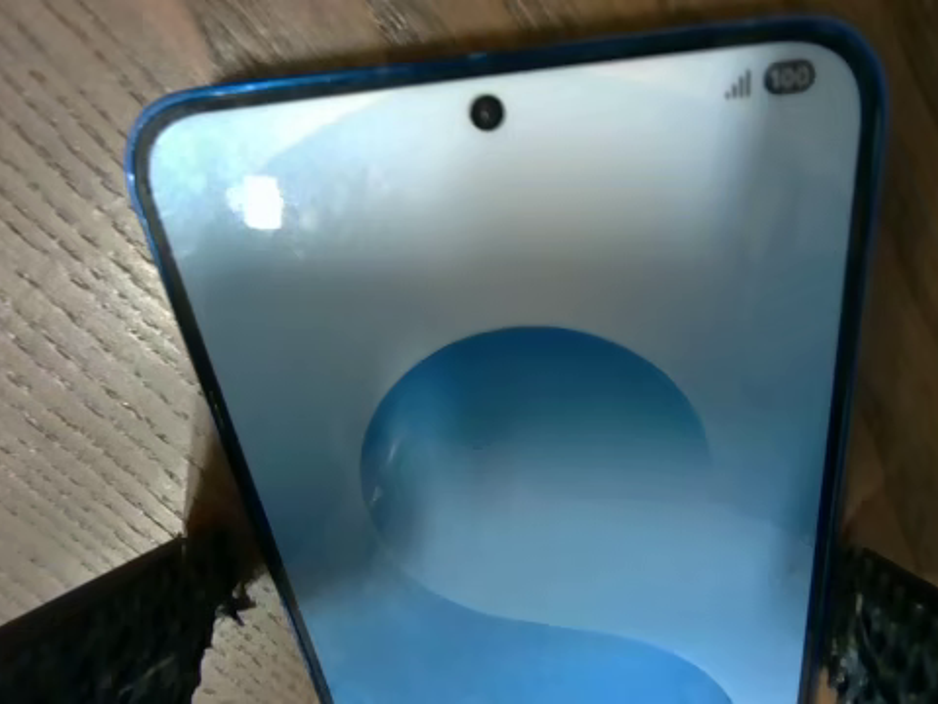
lateral and vertical fingertip move to the phone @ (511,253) (cm; use signs: + is right and up): (0.0, 5.1)
